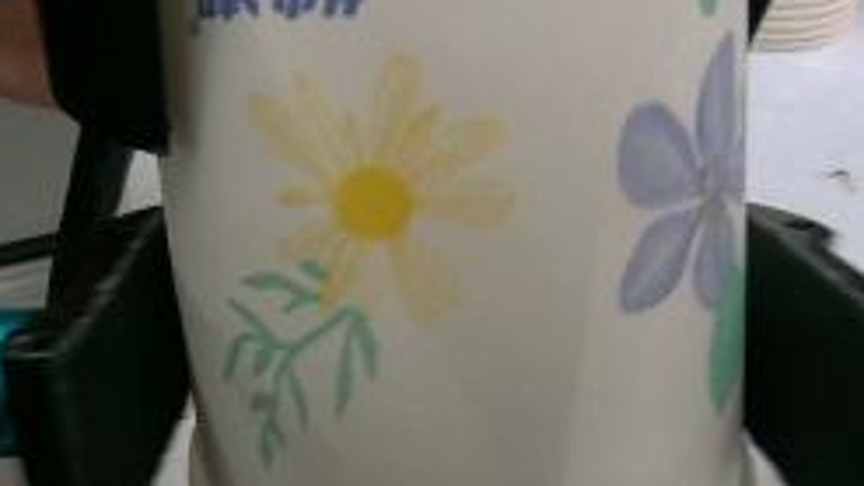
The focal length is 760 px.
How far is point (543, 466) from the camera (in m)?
0.081
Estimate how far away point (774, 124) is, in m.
0.304
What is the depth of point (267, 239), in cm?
8.1
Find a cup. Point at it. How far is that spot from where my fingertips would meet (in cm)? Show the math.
Where the fingertips would meet: at (447, 337), depth ≈ 11.2 cm
Cup: at (452, 169), depth ≈ 7.3 cm
Forward = object depth - fingertip depth = 7.3 - 11.2 = -3.9 cm
Right of the fingertips ≈ -0.3 cm
Down from the fingertips ≈ -1.8 cm
Total distance = √(forward² + right² + down²) = √((-3.9)² + (-0.3)² + (-1.8)²) = 4.3 cm
